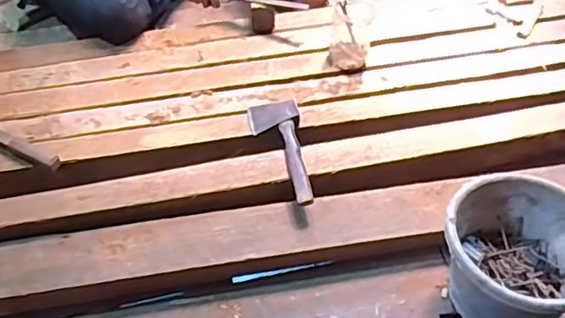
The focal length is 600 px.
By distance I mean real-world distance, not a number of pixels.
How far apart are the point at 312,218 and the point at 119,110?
1.546 ft

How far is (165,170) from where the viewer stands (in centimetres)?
119.0

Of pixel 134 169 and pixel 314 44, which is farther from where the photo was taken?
pixel 314 44

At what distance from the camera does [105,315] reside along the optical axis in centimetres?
113.2

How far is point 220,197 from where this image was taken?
1.201m

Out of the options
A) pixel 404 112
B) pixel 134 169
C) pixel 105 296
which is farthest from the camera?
pixel 404 112

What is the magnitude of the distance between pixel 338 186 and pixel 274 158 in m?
0.163

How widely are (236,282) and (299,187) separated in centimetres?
22.8

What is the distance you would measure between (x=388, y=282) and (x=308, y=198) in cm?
23.5

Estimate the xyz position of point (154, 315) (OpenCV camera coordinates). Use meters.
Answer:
(-0.237, 0.291, 1.129)

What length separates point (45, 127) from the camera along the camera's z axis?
1.224 metres

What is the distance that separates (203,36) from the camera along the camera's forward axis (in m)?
1.448

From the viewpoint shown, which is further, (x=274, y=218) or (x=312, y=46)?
(x=312, y=46)

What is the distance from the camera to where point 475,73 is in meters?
1.475

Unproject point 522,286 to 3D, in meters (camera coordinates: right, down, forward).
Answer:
(0.447, 0.237, 1.126)

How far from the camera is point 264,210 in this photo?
120.0 centimetres

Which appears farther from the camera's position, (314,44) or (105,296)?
(314,44)

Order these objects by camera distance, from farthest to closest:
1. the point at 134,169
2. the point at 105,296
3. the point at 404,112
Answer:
1. the point at 404,112
2. the point at 134,169
3. the point at 105,296

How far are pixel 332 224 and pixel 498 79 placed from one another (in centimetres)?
60.0

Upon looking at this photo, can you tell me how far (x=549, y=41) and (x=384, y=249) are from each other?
77.1cm

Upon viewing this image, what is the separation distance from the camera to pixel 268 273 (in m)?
1.226

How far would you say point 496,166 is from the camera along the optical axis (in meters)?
1.394

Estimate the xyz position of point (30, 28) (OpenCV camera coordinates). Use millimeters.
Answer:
(-673, -349, 1610)
